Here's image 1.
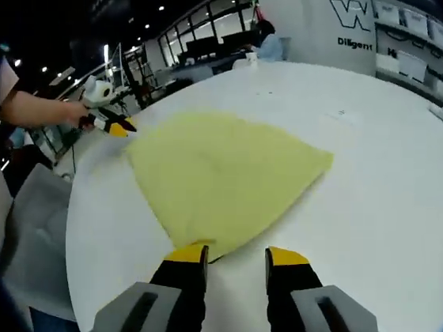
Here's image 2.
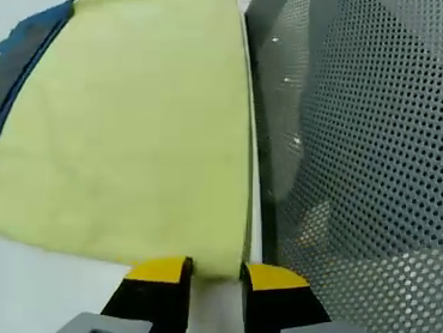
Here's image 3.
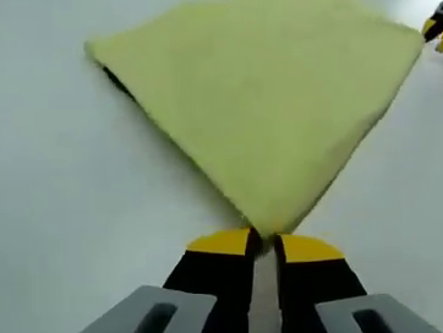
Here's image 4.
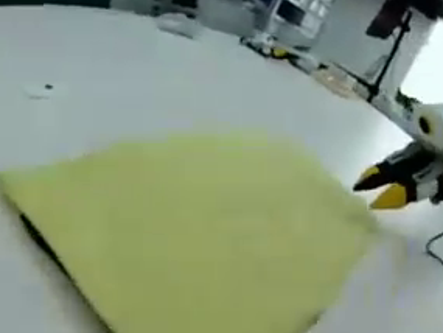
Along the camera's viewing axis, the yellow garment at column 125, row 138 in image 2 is 17cm out.
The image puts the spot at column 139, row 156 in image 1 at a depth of 33cm.
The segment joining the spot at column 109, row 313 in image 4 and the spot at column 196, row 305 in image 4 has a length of 5cm.
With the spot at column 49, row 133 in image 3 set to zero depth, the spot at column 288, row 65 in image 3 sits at 4cm.
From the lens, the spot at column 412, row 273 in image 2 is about 7cm away.
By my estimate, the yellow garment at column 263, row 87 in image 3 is 17cm from the camera.
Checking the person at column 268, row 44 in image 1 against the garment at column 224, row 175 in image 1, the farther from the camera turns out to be the person.
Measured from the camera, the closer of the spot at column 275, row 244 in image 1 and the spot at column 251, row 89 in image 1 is the spot at column 275, row 244 in image 1.
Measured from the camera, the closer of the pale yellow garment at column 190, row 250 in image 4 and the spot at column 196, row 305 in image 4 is the spot at column 196, row 305 in image 4.
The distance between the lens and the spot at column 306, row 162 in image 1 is 19cm.
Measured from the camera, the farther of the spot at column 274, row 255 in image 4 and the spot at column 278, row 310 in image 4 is the spot at column 274, row 255 in image 4.
